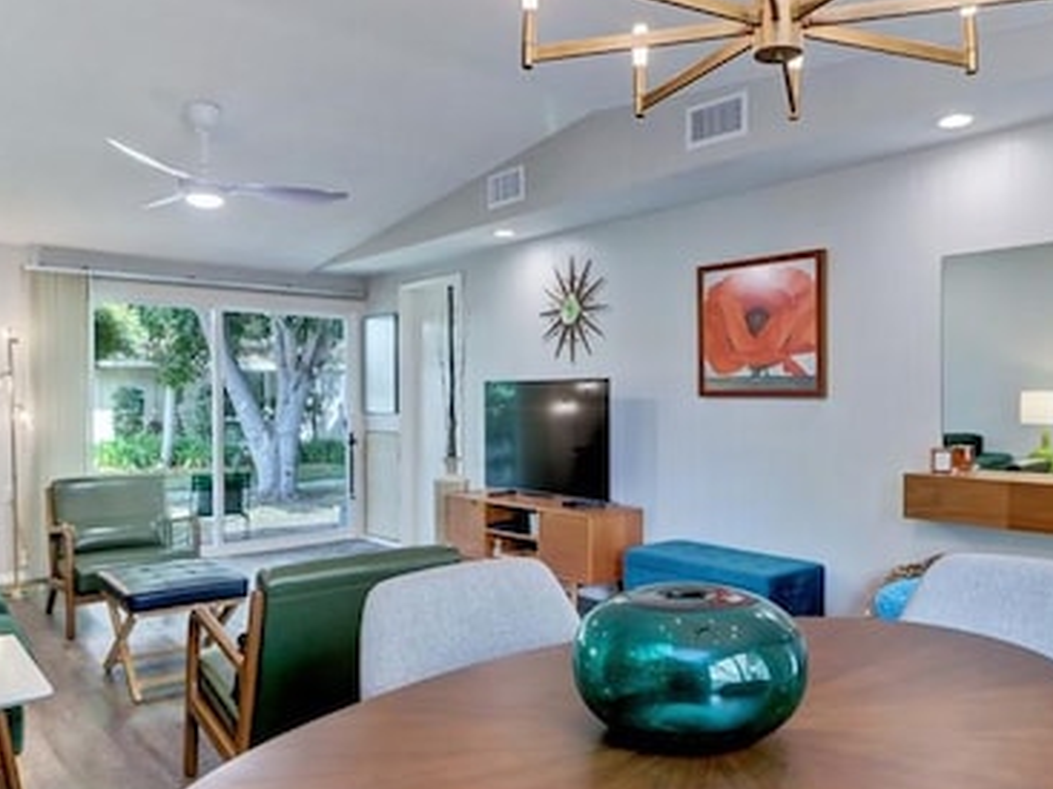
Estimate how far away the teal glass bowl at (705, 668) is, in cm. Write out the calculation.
Edge pixels: (573, 668), (808, 668)
True span ≈ 33.7 cm
Span in pixels = 808 - 573 = 235 px
Focal length ≈ 860 px
Depth = focal length × true span / span in pixels = 860 × 33.7 / 235 = 123.3 cm
